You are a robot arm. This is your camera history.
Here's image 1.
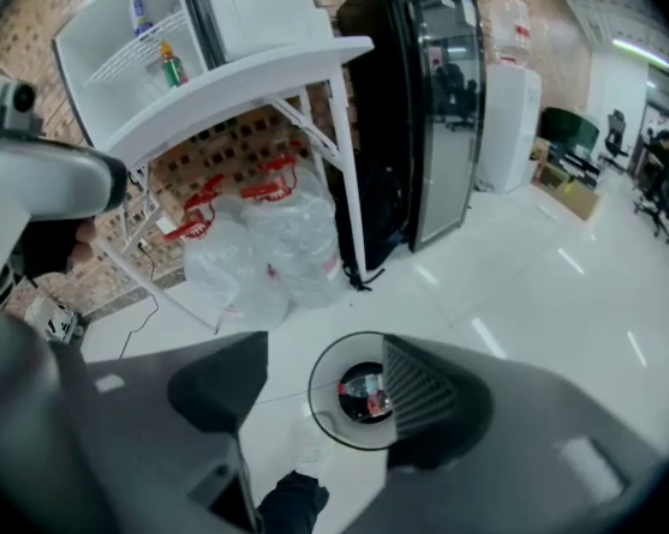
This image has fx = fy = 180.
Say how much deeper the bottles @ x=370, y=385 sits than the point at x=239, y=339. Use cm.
40.8 cm.

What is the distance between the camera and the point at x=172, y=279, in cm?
97.2 cm.

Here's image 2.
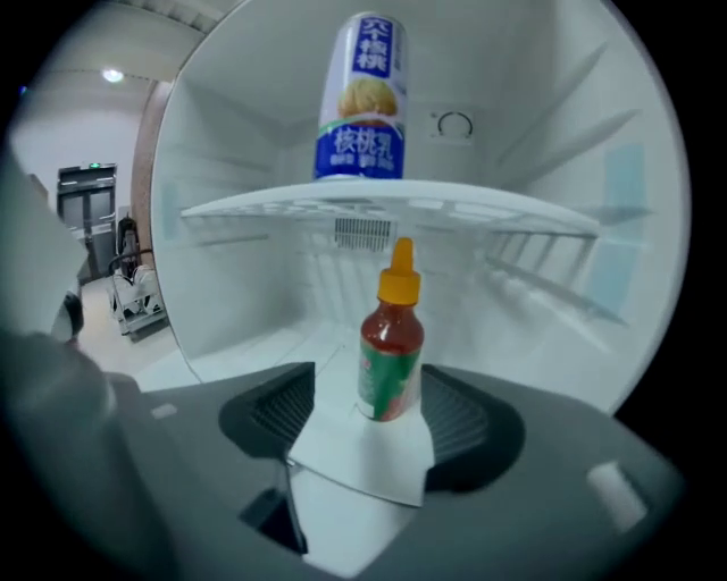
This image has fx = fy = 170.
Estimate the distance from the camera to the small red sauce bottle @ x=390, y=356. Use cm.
12.4 cm.

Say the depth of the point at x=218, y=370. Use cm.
18.5 cm.

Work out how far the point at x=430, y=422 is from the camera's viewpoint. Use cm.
8.0 cm.

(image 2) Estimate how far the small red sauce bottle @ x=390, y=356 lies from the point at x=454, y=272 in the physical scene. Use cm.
15.4 cm.

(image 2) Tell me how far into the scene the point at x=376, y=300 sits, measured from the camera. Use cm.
27.1 cm.

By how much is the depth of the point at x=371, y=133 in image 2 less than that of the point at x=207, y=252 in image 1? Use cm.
35.1 cm.

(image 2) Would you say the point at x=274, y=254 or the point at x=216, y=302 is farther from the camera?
The point at x=274, y=254.

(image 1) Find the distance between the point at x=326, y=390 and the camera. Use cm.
54.7 cm.

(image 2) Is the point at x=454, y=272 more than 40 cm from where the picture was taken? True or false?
False.

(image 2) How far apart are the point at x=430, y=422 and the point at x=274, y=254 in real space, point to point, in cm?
34.0 cm.

